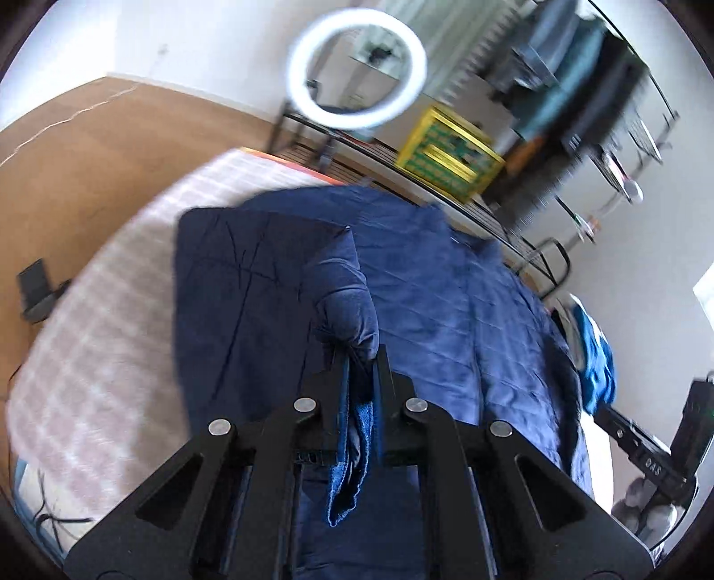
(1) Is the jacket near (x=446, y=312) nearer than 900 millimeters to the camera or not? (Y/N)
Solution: Y
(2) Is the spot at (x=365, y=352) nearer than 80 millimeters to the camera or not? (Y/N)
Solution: N
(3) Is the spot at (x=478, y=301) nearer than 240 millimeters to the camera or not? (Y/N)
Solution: N
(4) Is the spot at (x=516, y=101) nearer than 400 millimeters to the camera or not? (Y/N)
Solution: N
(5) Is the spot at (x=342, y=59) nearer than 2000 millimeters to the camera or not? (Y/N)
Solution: Y
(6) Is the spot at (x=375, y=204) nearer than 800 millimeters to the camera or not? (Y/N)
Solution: Y
